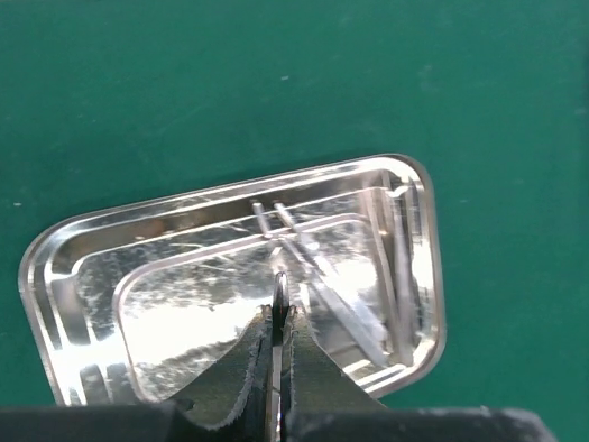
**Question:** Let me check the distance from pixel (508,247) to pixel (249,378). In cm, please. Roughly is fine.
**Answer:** 32

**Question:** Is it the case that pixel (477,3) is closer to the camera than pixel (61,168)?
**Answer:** no

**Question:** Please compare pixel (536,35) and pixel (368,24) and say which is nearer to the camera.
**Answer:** pixel (368,24)

